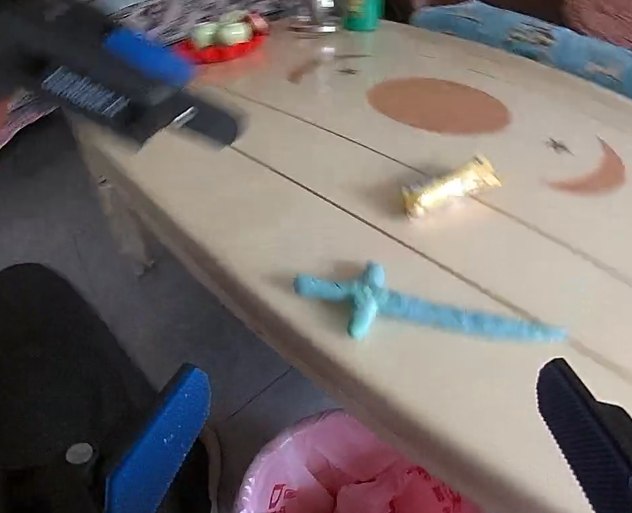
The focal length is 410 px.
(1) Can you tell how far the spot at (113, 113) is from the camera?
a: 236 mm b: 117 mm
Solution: b
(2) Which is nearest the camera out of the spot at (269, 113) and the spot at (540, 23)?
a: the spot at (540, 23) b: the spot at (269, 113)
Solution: b
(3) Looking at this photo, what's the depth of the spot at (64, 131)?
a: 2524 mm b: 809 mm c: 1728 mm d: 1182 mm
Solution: c
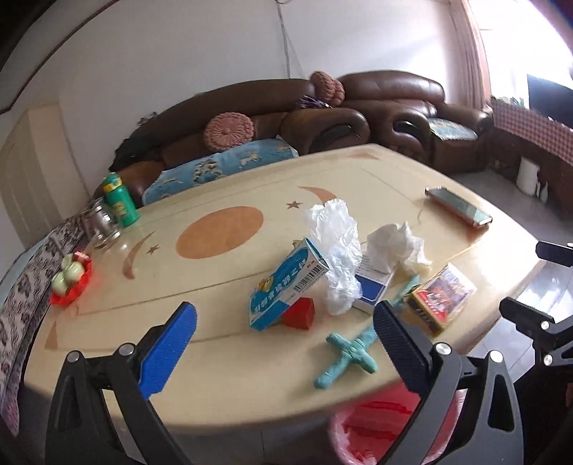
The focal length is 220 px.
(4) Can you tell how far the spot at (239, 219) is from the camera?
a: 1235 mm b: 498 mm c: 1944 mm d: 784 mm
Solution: b
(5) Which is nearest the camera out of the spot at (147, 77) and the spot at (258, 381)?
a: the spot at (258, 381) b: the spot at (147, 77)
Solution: a
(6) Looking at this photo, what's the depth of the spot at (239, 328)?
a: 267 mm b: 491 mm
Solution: a
